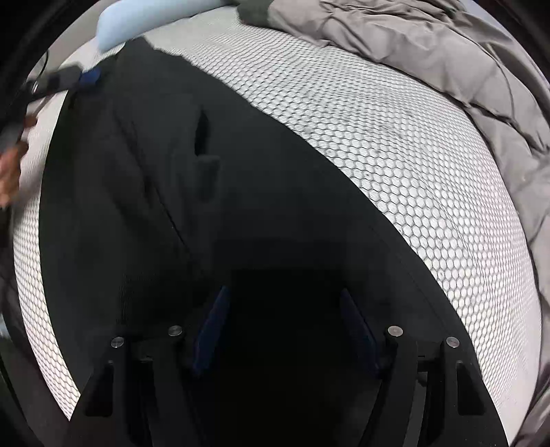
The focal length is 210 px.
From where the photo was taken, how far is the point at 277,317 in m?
0.113

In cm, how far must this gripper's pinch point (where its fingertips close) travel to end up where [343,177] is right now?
8.6

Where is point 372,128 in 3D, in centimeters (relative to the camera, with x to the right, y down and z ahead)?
(8.3, -10.1, 16.7)

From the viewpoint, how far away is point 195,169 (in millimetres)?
134

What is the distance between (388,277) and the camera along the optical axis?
0.119 metres

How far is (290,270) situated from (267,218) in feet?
0.113

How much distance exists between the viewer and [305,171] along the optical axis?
13.7 centimetres

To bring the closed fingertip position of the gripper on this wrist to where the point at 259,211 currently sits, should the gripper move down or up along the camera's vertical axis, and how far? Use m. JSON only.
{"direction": "up", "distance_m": 0.051}

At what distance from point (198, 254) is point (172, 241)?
0.85 inches

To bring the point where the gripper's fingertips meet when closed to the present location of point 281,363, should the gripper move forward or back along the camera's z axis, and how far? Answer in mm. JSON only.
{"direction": "back", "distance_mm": 25}

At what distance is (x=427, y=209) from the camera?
0.141 metres

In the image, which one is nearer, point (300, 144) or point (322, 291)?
point (322, 291)

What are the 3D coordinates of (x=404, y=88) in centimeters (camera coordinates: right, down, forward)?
(16.9, -20.7, 20.5)

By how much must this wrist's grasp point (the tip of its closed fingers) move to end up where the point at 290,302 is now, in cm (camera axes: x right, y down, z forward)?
(0.3, 0.2, -1.3)

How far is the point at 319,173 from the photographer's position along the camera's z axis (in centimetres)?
13.7

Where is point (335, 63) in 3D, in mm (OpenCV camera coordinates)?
(69, -234, 207)

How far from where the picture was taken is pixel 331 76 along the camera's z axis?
0.196 m

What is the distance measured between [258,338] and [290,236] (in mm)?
64

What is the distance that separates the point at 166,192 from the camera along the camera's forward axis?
5.13 inches

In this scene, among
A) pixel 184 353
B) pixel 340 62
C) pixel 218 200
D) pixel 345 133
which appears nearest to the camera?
pixel 184 353

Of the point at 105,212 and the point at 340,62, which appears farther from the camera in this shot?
the point at 340,62

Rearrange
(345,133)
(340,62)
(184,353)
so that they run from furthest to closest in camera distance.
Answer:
(340,62) → (345,133) → (184,353)

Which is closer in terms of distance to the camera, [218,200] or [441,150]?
[218,200]

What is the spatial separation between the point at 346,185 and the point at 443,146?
0.159m

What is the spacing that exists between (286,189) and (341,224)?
4.2 cm

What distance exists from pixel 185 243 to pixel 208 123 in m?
0.099

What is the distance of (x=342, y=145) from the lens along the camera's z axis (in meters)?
0.156
